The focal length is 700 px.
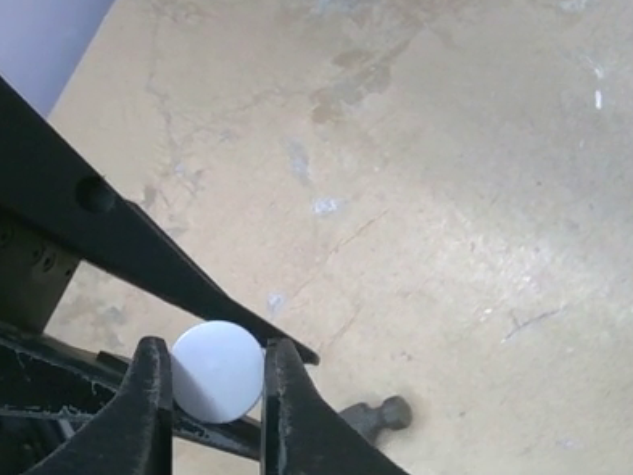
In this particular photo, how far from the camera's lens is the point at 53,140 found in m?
0.137

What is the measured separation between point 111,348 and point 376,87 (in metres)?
0.277

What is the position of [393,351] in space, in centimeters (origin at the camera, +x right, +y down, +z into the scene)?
(4.2, 6.4, 39.5)

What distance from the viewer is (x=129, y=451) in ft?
0.296

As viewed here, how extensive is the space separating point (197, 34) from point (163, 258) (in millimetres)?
427

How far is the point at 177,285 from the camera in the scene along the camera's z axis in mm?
164

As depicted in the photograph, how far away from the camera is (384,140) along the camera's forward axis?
43.1 centimetres

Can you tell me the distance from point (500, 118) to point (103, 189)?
0.943 feet

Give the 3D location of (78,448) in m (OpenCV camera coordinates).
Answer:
(-0.032, 0.029, 0.090)

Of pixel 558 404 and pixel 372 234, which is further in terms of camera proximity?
pixel 372 234

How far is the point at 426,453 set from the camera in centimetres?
37.1

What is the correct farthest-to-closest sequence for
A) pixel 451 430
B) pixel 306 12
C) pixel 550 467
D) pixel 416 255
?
1. pixel 306 12
2. pixel 416 255
3. pixel 451 430
4. pixel 550 467

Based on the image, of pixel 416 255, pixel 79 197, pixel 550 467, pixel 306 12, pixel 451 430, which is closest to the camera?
pixel 79 197

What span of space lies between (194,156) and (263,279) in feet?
0.400

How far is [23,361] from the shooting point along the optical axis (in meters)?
0.141

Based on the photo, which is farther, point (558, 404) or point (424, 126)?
point (424, 126)

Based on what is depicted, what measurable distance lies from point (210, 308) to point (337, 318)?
0.254 m

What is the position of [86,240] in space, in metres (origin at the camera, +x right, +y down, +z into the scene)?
(-0.050, 0.001, 0.147)

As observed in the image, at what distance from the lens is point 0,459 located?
1.657ft

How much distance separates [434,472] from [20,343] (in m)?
0.275

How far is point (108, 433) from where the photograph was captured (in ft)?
0.316

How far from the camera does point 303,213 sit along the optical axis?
45.2 cm

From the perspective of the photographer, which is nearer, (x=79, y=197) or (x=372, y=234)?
(x=79, y=197)
